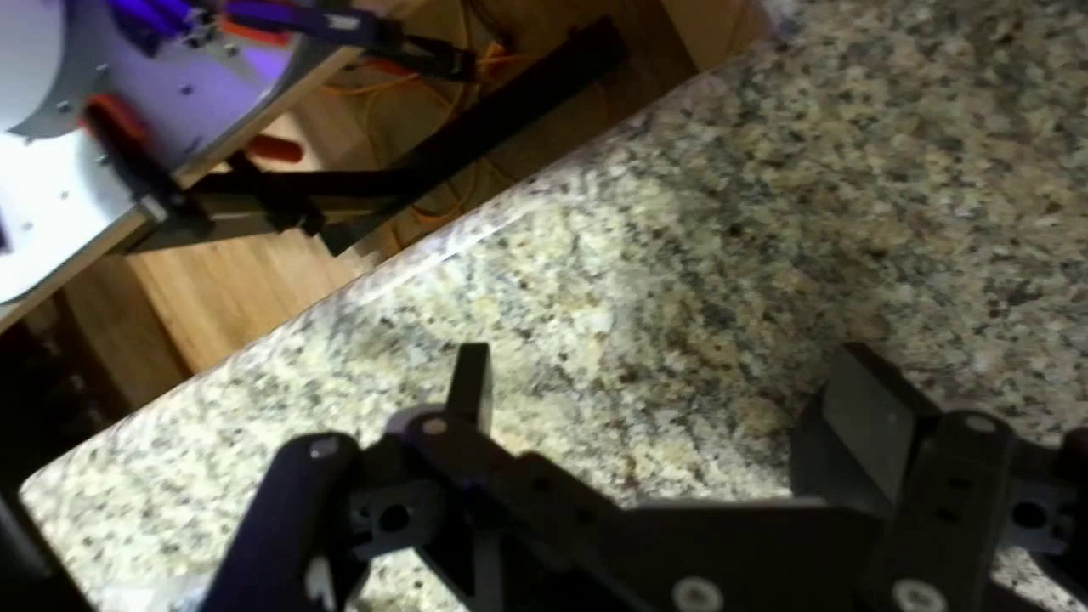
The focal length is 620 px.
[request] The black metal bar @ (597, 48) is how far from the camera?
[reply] 114.7 centimetres
